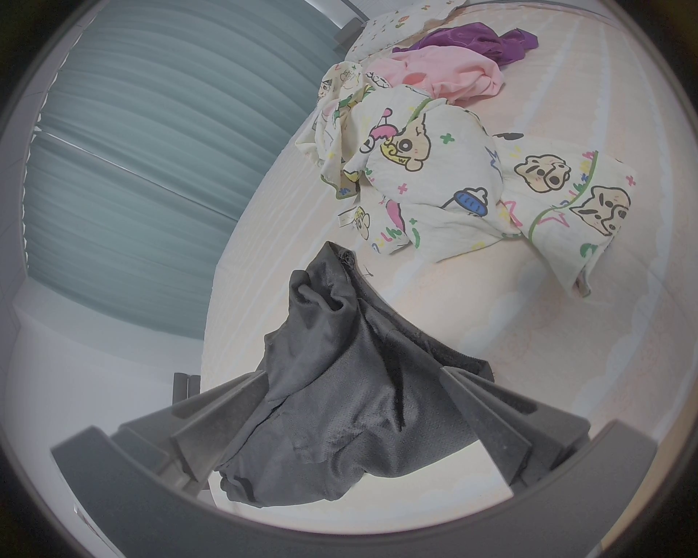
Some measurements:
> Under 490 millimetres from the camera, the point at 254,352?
Yes.
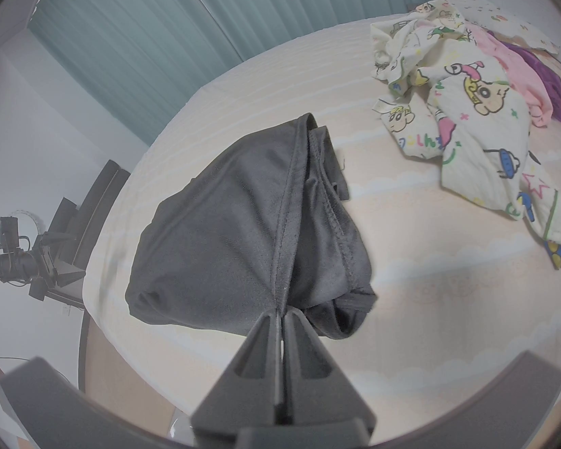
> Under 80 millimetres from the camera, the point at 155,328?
No.
